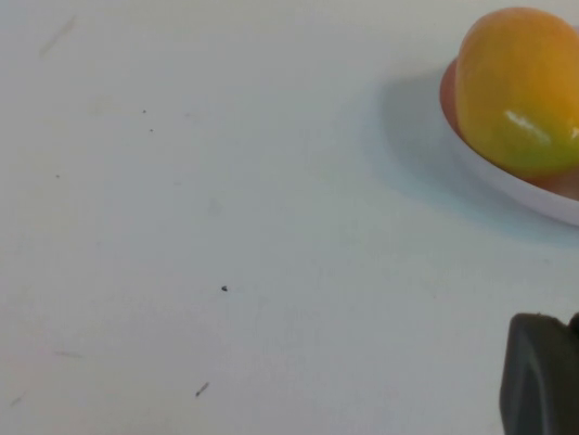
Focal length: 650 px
**From this vantage point, how far off is the spot at [232, 155] (m)? Answer in JSON.**
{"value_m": 0.359}

**Give the depth of the pink plate at [540, 194] relative to the camera. Answer in m. Answer in JSON.**
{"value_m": 0.300}

**Can you estimate how far the pink plate at [540, 194] is from the spot at [502, 181] (m)? Answer in JSON.**
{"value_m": 0.019}

